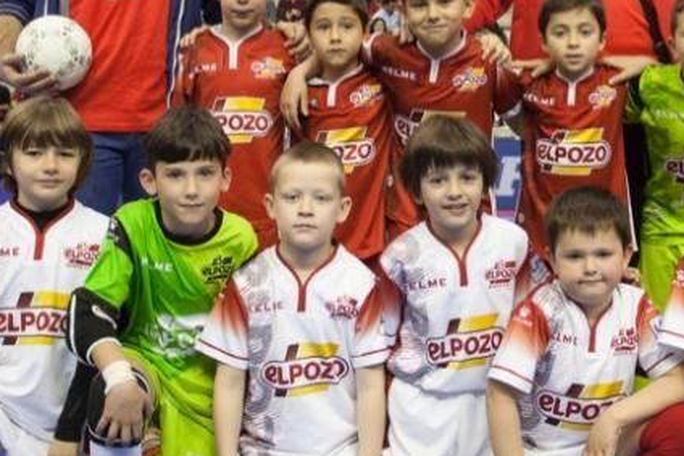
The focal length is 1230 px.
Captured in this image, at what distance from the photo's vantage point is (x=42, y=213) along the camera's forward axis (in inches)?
155

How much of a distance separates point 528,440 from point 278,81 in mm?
1637

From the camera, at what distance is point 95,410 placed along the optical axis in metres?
3.56

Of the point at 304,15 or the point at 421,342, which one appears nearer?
the point at 421,342

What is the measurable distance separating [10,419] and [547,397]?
162 centimetres

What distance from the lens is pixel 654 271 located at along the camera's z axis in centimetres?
431

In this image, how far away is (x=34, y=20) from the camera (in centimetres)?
444

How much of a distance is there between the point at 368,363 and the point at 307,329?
8.4 inches

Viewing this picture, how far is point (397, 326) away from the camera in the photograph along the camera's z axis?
3.88m

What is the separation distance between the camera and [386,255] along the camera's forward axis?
3.91 metres

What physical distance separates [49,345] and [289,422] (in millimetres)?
770

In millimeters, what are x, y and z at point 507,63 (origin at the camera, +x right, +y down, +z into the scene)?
(590, -588, 4360)

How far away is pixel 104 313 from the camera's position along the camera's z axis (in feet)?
12.1

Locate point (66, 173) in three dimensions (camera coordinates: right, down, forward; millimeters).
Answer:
(-829, -168, 3884)

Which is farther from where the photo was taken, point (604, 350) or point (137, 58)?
point (137, 58)

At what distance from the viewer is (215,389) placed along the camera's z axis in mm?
3809

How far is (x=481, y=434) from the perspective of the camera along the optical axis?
3.79 m

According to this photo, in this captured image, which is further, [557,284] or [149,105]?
[149,105]

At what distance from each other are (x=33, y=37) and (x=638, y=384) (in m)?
2.33

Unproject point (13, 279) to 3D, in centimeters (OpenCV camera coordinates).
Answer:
(-98, 15, 387)

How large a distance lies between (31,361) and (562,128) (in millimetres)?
1910
